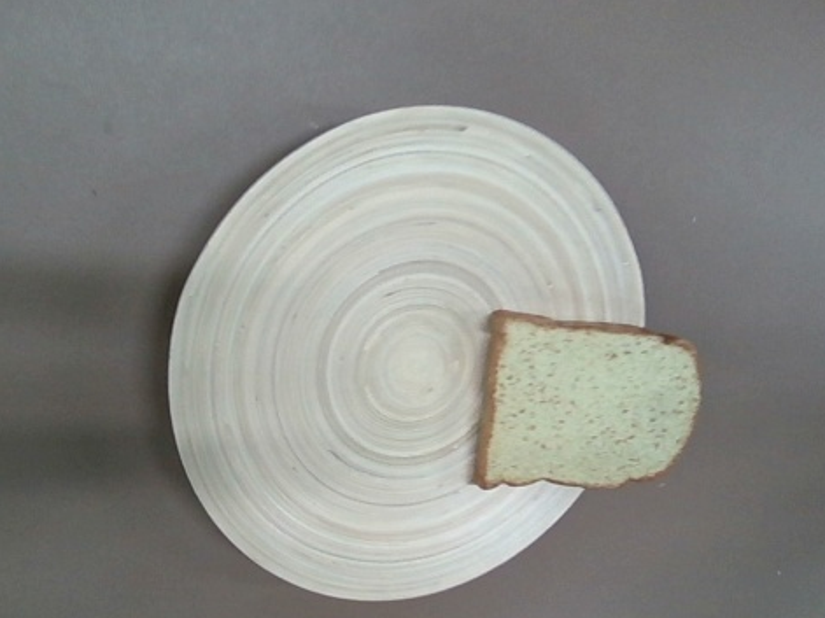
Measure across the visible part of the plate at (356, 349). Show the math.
True size ≈ 29.7 cm
Edge pixels: (308, 588), (484, 112)
Size in the image = √((484 − 308)² + (588 − 112)²) = 507 px
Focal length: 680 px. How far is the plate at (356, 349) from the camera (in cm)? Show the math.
Depth = focal length × true size / size in the image = 680 × 29.7 / 507 = 39.8 cm
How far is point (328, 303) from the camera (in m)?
0.387
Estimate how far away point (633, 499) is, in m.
0.546
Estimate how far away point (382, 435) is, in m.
0.431
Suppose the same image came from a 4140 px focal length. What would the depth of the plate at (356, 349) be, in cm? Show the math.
Depth = focal length × true size / size in the image = 4140 × 29.7 / 507 = 242.5 cm
